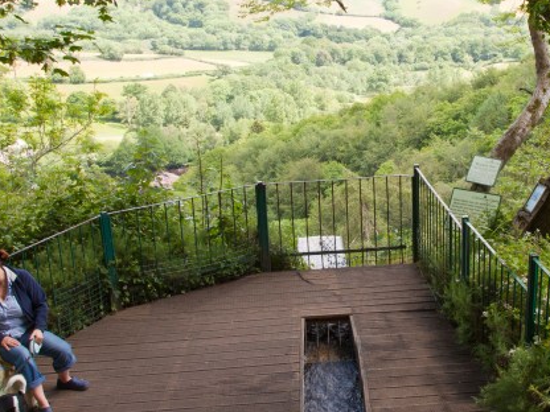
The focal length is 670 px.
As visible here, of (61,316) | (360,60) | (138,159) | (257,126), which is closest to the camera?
(61,316)

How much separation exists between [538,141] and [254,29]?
6220cm

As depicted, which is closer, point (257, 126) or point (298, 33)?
point (257, 126)

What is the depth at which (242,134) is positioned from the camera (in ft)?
154

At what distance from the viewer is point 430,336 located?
6.96 meters

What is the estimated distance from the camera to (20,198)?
10.5 meters

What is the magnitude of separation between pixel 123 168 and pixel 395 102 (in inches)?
1468

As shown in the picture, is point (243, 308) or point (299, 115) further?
point (299, 115)

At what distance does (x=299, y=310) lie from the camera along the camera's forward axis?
311 inches

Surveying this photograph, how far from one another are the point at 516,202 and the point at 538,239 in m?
3.18

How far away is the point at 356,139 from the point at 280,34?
107ft

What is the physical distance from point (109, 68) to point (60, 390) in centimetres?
6404

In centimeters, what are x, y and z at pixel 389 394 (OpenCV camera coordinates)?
(100, 161, 591)

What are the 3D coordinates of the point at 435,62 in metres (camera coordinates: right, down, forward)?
(12.74, -11.40, 51.73)

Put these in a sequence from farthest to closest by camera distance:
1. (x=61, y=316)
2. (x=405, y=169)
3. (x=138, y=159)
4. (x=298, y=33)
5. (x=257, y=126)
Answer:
(x=298, y=33) → (x=257, y=126) → (x=405, y=169) → (x=138, y=159) → (x=61, y=316)

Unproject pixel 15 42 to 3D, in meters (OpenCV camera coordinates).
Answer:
(-2.62, -1.71, 7.41)

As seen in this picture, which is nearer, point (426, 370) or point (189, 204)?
point (426, 370)

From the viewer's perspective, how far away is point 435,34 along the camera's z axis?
56250mm

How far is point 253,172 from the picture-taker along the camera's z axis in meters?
39.6

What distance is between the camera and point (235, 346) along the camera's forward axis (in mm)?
7251

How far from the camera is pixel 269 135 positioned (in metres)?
44.3

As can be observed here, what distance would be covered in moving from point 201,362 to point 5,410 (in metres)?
1.83

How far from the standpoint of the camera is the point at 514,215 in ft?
35.0
